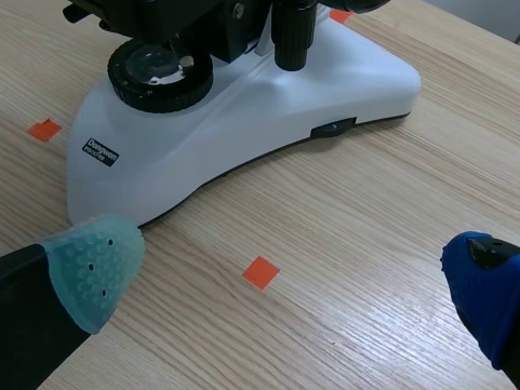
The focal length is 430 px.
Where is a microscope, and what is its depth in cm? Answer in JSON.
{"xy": [236, 70], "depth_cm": 29.0}
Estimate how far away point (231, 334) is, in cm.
27.8
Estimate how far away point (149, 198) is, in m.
0.277
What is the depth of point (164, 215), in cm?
31.3
